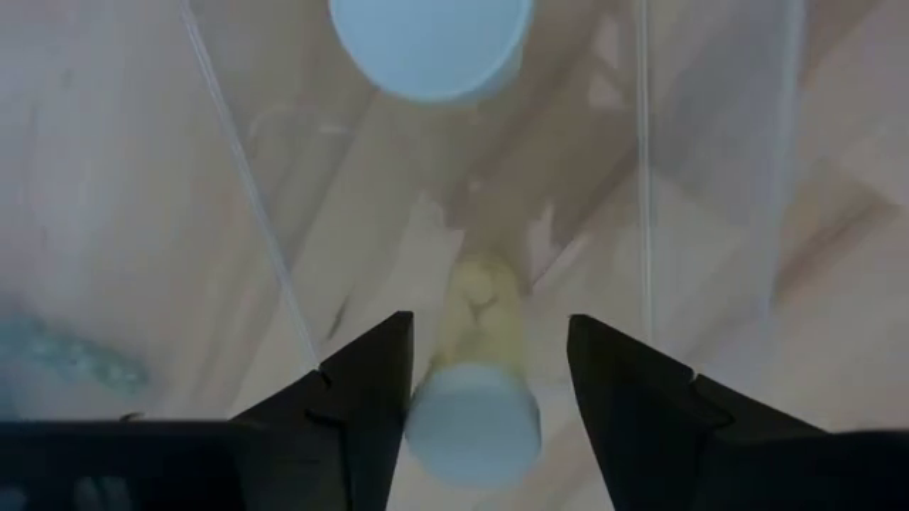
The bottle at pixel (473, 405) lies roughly 2.7 centimeters from the fingertips.
